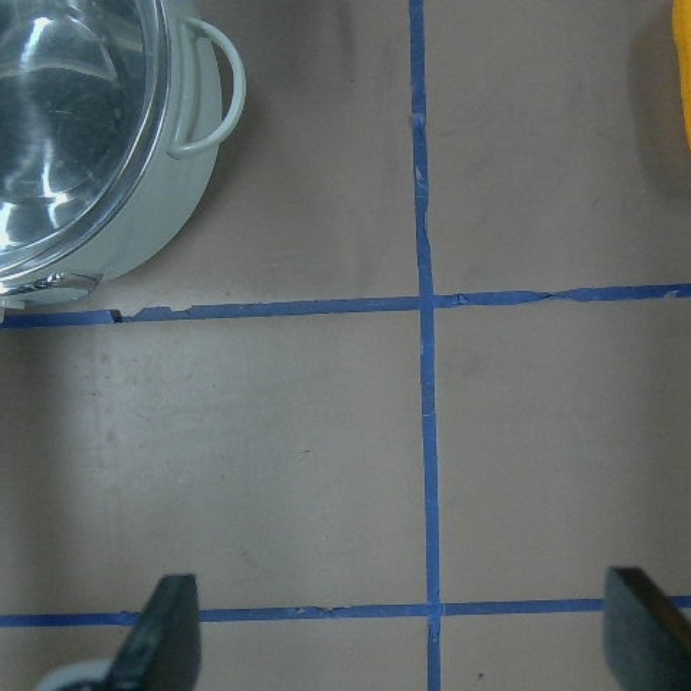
**Question:** What sign is the lid at (x=22, y=108)'s horizontal offset from centre if rightward counts as positive, positive or negative?
**Answer:** negative

**Question:** To put the lid at (x=22, y=108) at the image centre by sliding the object itself, should it move right or left?
**Answer:** right

